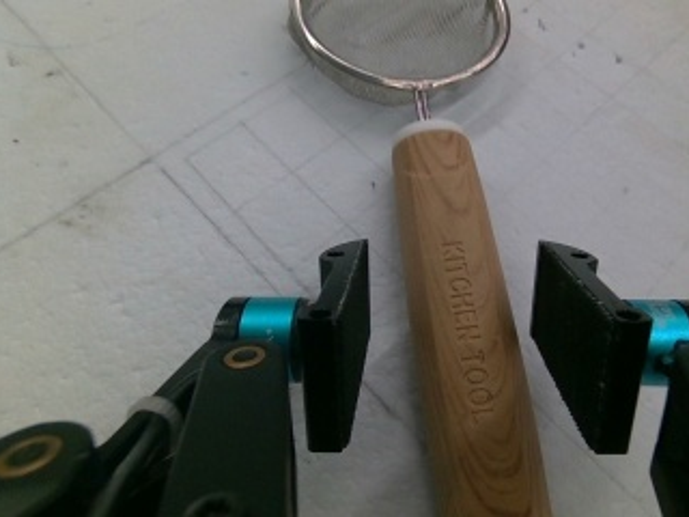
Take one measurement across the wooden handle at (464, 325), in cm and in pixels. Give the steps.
Real size: about 2.2 cm
Opposite edges: (413, 334), (511, 318)
Size in pixels = sqrt((511 - 413)^2 + (334 - 318)^2) = 99 px
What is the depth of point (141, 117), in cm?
13.8
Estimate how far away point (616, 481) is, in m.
0.106
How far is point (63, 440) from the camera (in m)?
0.051
